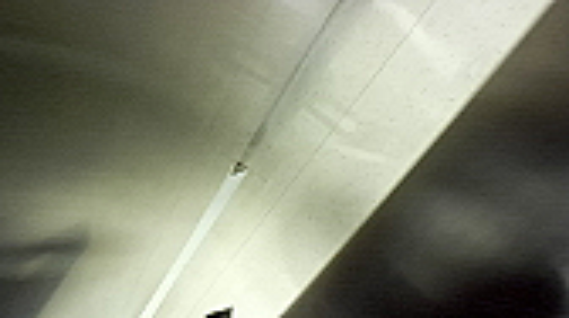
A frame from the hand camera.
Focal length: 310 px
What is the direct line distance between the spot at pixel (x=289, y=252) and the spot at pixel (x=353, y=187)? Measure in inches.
11.4 inches
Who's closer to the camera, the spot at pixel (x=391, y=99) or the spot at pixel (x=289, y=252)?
the spot at pixel (x=391, y=99)
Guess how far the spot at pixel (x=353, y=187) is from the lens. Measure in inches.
31.7 inches
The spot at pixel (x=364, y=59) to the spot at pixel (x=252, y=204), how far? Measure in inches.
21.0 inches
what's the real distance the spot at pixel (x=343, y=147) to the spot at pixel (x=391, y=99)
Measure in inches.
6.5 inches
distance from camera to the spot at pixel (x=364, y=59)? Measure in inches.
29.7 inches
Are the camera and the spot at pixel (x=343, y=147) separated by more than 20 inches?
yep
